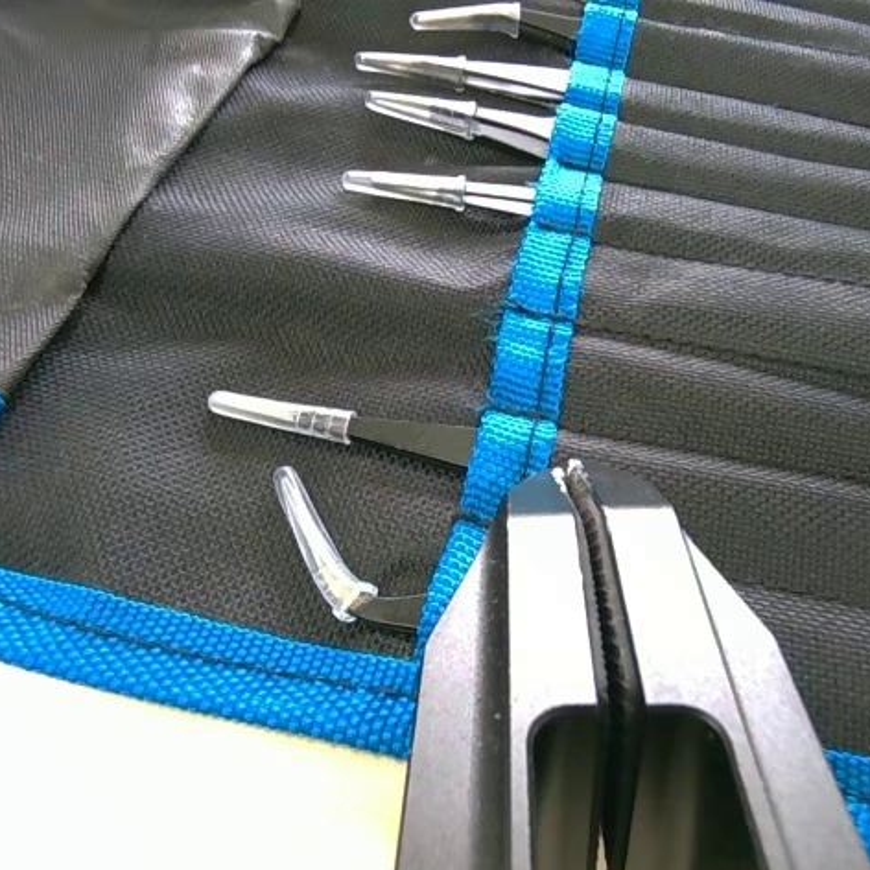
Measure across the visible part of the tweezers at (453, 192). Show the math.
Real size: about 4.0 cm
Opposite edges: (341, 183), (534, 200)
Size in pixels = sqrt((534 - 341)^2 + (200 - 183)^2) = 194 px
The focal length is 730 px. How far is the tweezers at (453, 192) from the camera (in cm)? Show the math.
Depth = focal length * real size / size in pixels = 730 * 4.0 / 194 = 15.1 cm
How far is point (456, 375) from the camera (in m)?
0.13
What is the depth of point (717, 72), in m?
0.17
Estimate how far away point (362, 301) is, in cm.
12.9
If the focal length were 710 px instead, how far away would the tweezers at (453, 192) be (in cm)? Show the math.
Depth = focal length * real size / size in pixels = 710 * 4.0 / 194 = 14.6 cm
